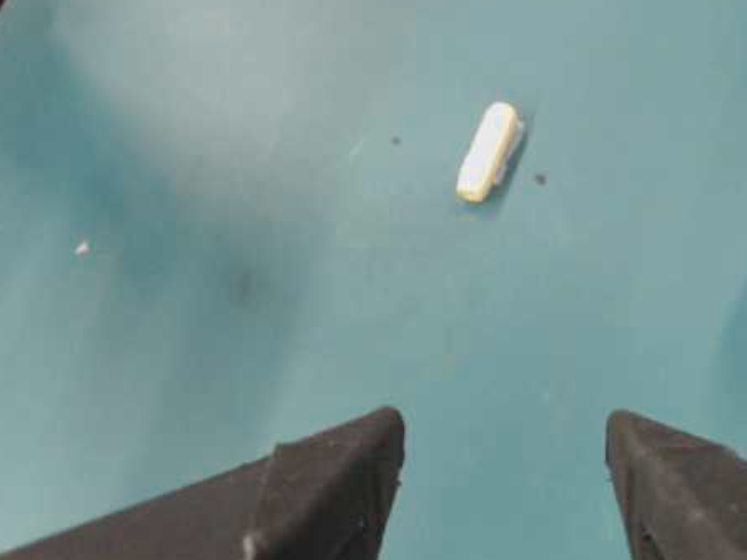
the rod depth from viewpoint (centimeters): 25.7
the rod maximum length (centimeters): 2.5
